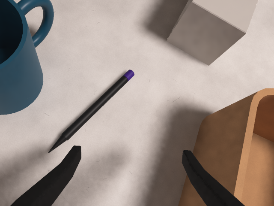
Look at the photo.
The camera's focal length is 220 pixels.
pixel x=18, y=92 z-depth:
185 millimetres.
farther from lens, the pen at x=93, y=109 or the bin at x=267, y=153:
The bin.
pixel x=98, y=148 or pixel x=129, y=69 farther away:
Pixel x=129, y=69.
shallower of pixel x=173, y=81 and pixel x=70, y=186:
Pixel x=70, y=186.
